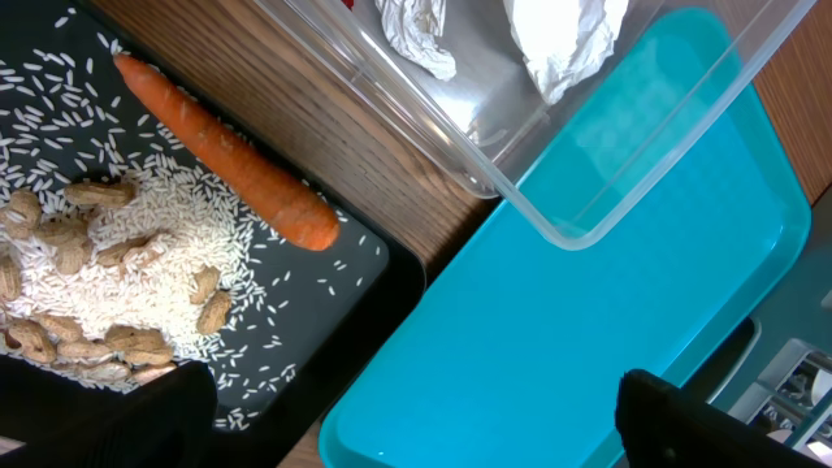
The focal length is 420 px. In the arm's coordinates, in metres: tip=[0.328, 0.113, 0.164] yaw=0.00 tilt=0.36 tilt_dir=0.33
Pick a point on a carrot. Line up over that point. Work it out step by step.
Carrot: at (278, 196)
Going straight down, the gripper lands at: (324, 212)
Gap right in the picture ≈ -0.022 m
Gap up in the picture ≈ 0.010 m
Picture right, in the arm's axes = (cos(yaw), sin(yaw)) = (cos(0.00), sin(0.00)) = (1.000, 0.000)
Picture up, in the arm's axes = (-sin(yaw), cos(yaw)) = (0.000, 1.000)
Move = gap right × picture right + gap up × picture up = -0.022 × (1.000, 0.000) + 0.010 × (0.000, 1.000) = (-0.022, 0.010) m
Target = tip + move = (0.328, 0.113) + (-0.022, 0.010) = (0.306, 0.123) m
Length of the move = √((-0.022)² + 0.010²) = 0.024 m
Already lined up (within 0.02 m)? 0.024 ≥ 0.02, so no
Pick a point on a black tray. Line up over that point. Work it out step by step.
Black tray: at (53, 402)
Going straight down, the gripper lands at: (324, 212)
Gap right in the picture ≈ -0.149 m
Gap up in the picture ≈ -0.100 m
Picture right, in the arm's axes = (cos(yaw), sin(yaw)) = (cos(0.00), sin(0.00)) = (1.000, 0.000)
Picture up, in the arm's axes = (-sin(yaw), cos(yaw)) = (0.000, 1.000)
Move = gap right × picture right + gap up × picture up = -0.149 × (1.000, 0.000) + (-0.100) × (0.000, 1.000) = (-0.149, -0.100) m
Target = tip + move = (0.328, 0.113) + (-0.149, -0.100) = (0.179, 0.013) m
Length of the move = √((-0.149)² + (-0.100)²) = 0.179 m
Already lined up (within 0.02 m)? 0.179 ≥ 0.02, so no
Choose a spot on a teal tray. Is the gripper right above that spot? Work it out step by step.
Teal tray: at (484, 390)
Going straight down, the gripper lands at: (324, 212)
Gap right in the picture ≈ 0.121 m
Gap up in the picture ≈ -0.169 m
Picture right, in the arm's axes = (cos(yaw), sin(yaw)) = (cos(0.00), sin(0.00)) = (1.000, 0.000)
Picture up, in the arm's axes = (-sin(yaw), cos(yaw)) = (0.000, 1.000)
Move = gap right × picture right + gap up × picture up = 0.121 × (1.000, 0.000) + (-0.169) × (0.000, 1.000) = (0.121, -0.169) m
Target = tip + move = (0.328, 0.113) + (0.121, -0.169) = (0.449, -0.056) m
Length of the move = √(0.121² + (-0.169)²) = 0.208 m
Lined up (within 0.02 m)? 0.208 ≥ 0.02, so no
